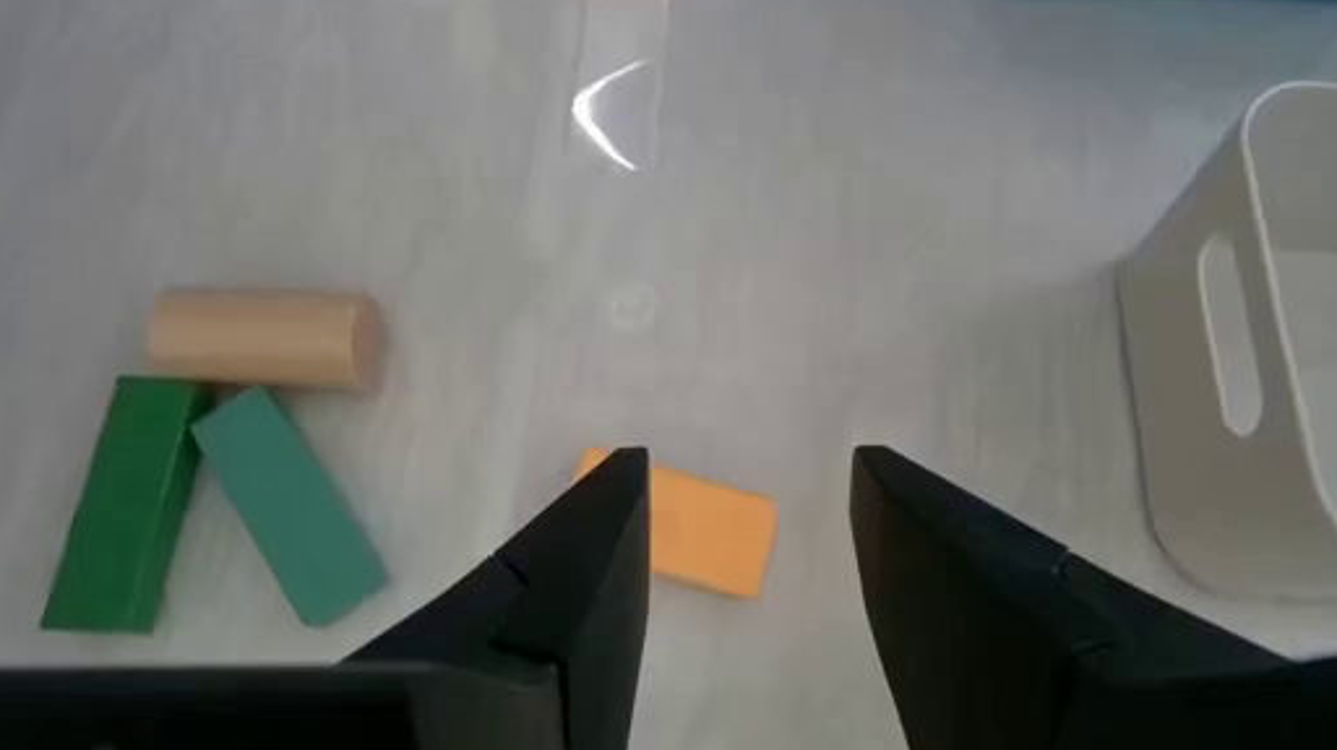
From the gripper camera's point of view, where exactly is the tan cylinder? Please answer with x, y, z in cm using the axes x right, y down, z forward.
(-11.7, -0.3, 24.6)
